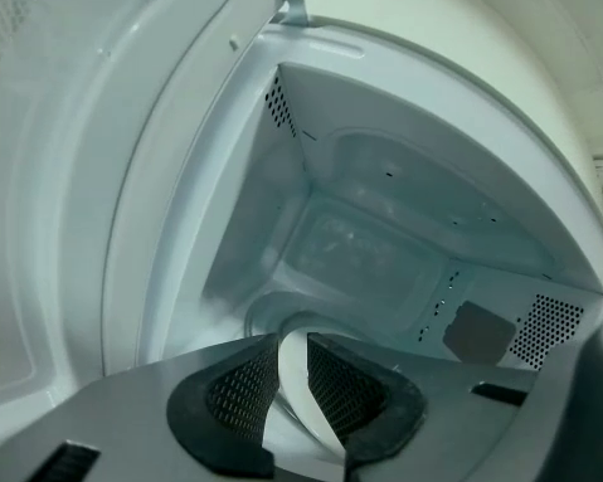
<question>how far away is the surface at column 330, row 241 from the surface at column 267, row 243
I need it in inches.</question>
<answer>4.5 inches.</answer>
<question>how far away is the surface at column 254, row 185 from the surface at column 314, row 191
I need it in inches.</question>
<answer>8.3 inches.</answer>
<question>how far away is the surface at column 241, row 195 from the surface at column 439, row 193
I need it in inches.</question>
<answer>7.0 inches.</answer>
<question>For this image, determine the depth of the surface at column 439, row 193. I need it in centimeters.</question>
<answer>15.9 centimeters.</answer>
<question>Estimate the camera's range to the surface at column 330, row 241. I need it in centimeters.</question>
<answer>33.2 centimeters.</answer>
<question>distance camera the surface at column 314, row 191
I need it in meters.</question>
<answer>0.315 meters.</answer>
